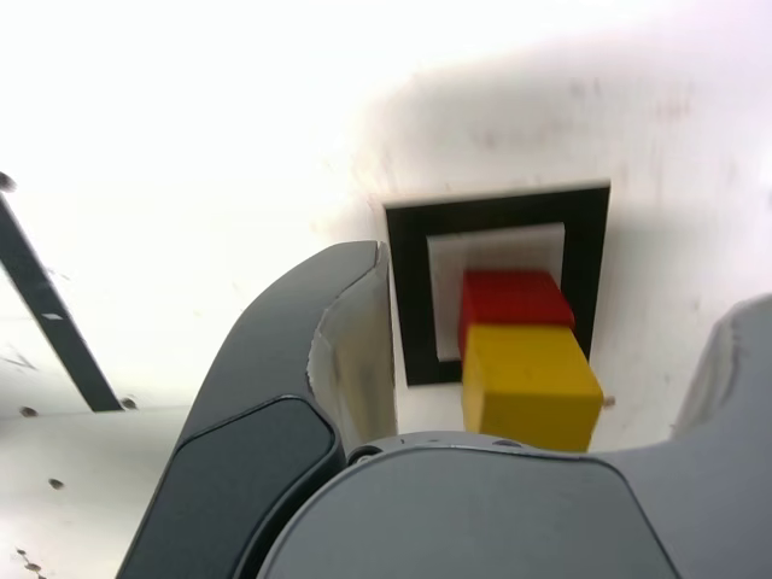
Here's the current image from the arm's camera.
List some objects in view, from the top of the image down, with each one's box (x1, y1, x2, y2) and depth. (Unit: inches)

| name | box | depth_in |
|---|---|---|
| red block | [458, 270, 574, 359] | 8.0 |
| yellow block | [463, 324, 603, 451] | 6.3 |

